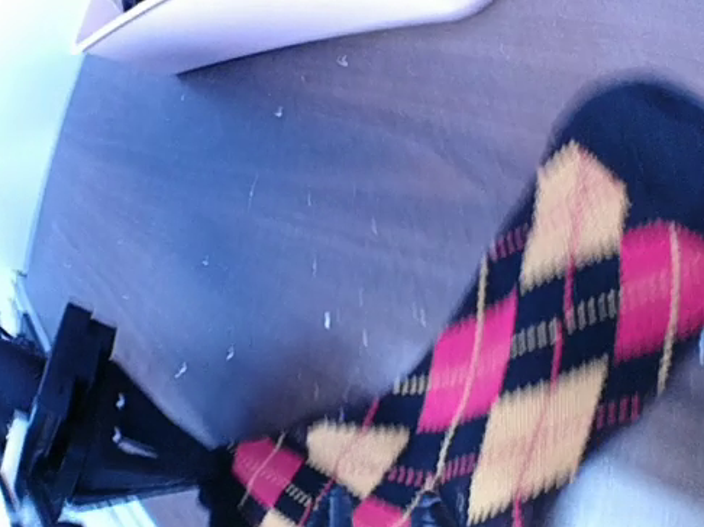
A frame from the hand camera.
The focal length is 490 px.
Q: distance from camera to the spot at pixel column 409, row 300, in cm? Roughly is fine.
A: 19 cm
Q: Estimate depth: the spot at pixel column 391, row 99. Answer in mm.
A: 206 mm
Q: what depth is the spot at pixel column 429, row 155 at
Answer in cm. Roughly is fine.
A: 19 cm
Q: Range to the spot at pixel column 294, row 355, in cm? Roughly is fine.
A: 22 cm
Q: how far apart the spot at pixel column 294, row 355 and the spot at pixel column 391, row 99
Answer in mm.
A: 123 mm
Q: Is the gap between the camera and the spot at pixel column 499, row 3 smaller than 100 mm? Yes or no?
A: No
